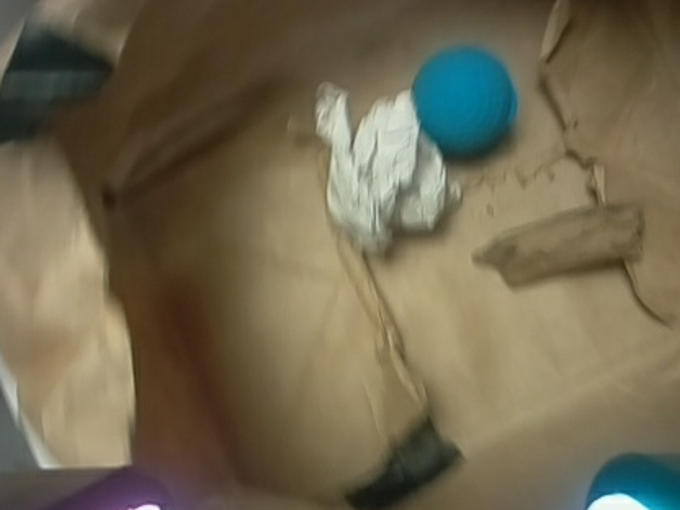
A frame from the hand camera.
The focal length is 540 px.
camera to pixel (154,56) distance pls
20.2 centimetres

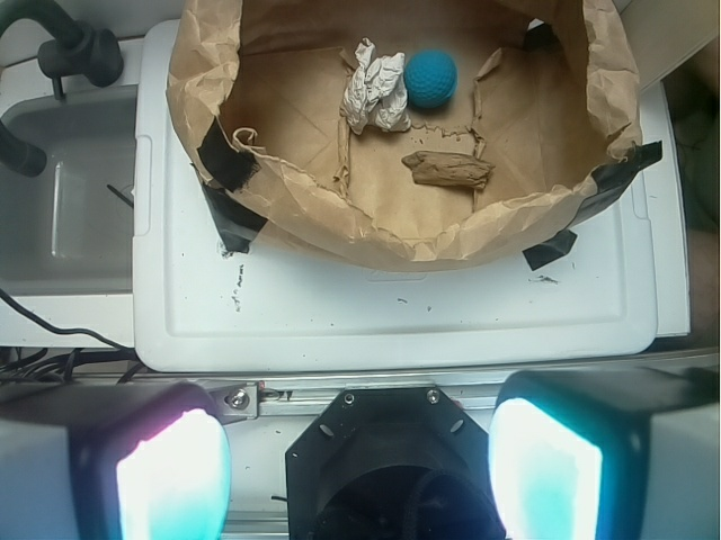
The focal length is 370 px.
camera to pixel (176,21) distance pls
31.3 centimetres

